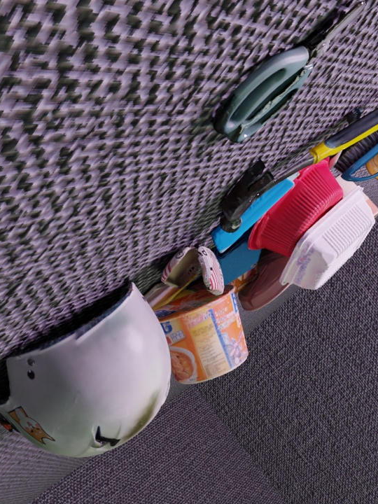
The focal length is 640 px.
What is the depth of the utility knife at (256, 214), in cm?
91.1
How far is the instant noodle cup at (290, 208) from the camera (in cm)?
100.7
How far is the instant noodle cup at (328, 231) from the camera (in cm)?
102.6
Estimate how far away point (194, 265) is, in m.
0.853
